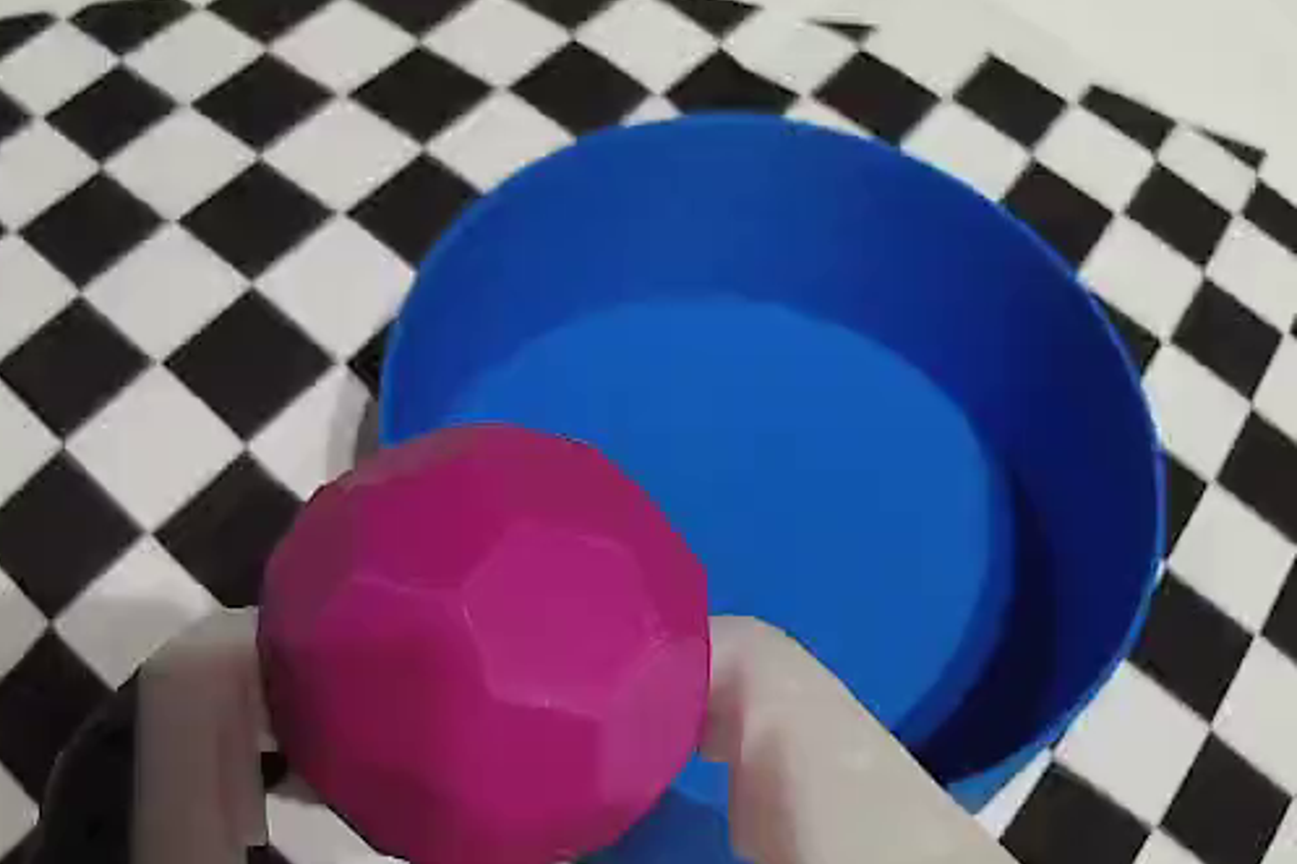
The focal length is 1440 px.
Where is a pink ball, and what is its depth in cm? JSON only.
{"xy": [489, 643], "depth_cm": 10.5}
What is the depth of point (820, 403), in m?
0.221
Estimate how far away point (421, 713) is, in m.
0.105
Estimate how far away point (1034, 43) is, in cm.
27.5
